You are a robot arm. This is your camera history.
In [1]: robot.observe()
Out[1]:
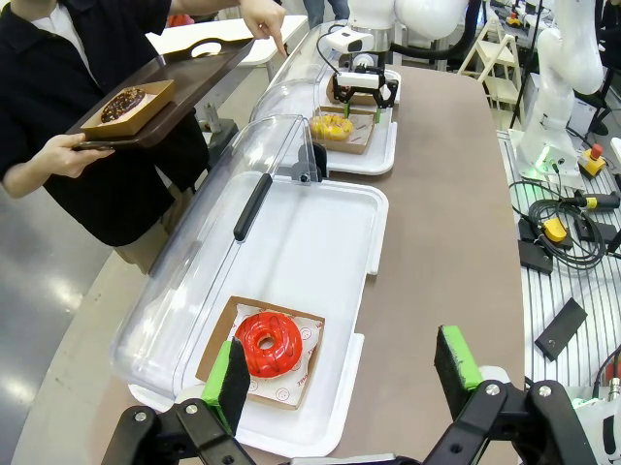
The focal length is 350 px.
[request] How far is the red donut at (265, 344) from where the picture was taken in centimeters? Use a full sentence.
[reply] The distance from the camera to the red donut at (265, 344) is 45.4 cm.
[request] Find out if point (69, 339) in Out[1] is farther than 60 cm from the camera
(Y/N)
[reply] Y
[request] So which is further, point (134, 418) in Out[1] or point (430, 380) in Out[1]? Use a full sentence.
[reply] Measured from the camera, the farther of point (134, 418) in Out[1] and point (430, 380) in Out[1] is point (430, 380) in Out[1].
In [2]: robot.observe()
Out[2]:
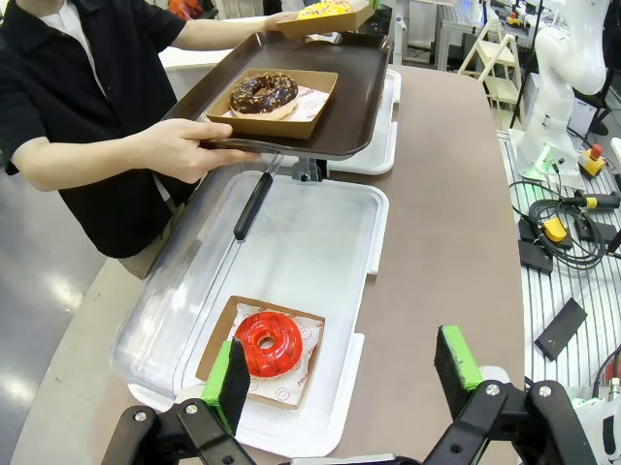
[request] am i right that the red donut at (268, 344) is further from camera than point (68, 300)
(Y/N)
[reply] N
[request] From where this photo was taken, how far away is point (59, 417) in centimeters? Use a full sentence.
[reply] The depth of point (59, 417) is 115.5 cm.
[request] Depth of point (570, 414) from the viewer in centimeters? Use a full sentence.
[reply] The range from the camera to point (570, 414) is 6.9 cm.
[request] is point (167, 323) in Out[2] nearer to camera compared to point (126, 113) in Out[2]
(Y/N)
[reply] Y
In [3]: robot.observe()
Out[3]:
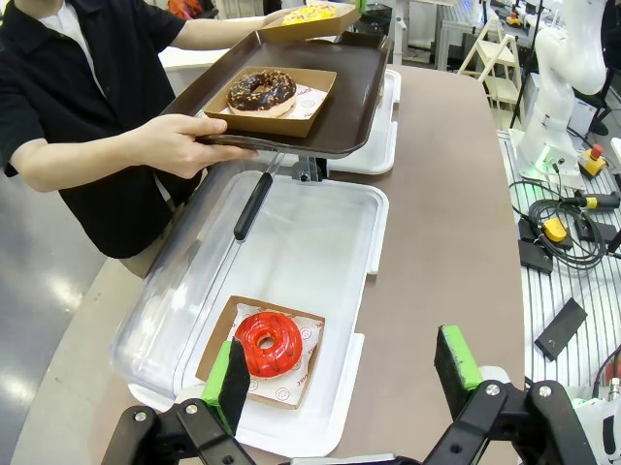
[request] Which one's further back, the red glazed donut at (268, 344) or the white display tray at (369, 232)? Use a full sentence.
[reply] In terms of distance to the camera, between the red glazed donut at (268, 344) and the white display tray at (369, 232) the larger belongs to the white display tray.
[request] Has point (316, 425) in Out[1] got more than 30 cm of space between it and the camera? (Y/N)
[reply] Y
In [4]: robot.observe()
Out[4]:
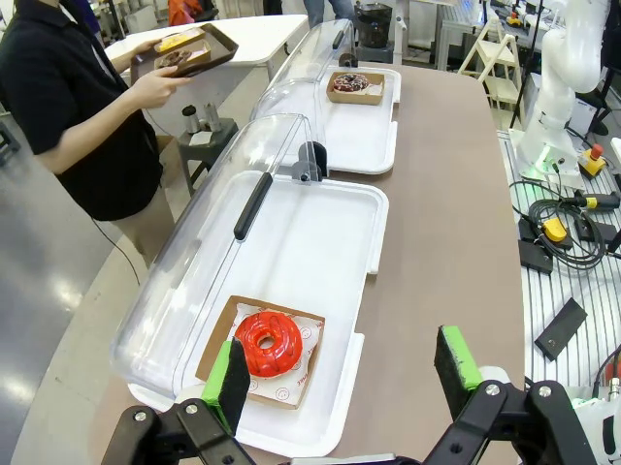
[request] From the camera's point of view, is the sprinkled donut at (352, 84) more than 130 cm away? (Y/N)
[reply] N
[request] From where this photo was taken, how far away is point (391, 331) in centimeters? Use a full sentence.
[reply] From the lens, point (391, 331) is about 47.8 cm away.
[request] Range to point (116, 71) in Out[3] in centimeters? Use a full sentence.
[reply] Looking through the camera, point (116, 71) in Out[3] is about 52.3 cm away.
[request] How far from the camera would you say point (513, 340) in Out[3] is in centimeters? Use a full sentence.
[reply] As far as I can tell, point (513, 340) in Out[3] is 44.7 cm from the camera.
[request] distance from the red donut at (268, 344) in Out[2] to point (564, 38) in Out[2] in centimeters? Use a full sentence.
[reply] A string stretched from the red donut at (268, 344) in Out[2] to point (564, 38) in Out[2] would measure 92.2 cm.
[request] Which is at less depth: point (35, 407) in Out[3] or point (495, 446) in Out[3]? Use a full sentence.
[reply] In the comparison between point (35, 407) in Out[3] and point (495, 446) in Out[3], the closer to the camera is point (495, 446) in Out[3].
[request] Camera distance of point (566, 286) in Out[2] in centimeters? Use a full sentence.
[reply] Relative to the camera, point (566, 286) in Out[2] sits at a depth of 63.9 cm.
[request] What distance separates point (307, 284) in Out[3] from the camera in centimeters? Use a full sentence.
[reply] Seen from the camera, point (307, 284) in Out[3] lies at a depth of 52.8 cm.
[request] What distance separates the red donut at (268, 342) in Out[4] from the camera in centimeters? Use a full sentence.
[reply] Looking through the camera, the red donut at (268, 342) in Out[4] is about 45.6 cm away.
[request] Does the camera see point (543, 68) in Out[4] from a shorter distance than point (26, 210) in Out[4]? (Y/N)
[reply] Y
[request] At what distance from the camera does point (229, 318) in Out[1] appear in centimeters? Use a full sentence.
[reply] From the lens, point (229, 318) in Out[1] is about 48.3 cm away.
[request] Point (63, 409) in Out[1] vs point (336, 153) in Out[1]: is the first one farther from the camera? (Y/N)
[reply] Y
